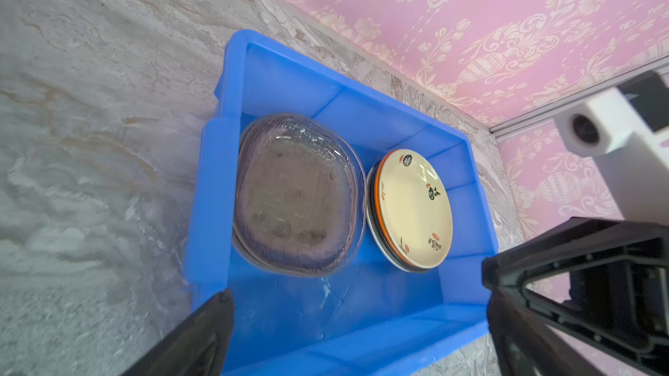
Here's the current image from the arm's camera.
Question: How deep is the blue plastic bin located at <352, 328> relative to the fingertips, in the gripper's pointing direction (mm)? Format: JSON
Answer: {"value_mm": 110}

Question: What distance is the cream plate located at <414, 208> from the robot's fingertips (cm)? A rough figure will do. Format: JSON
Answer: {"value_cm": 30}

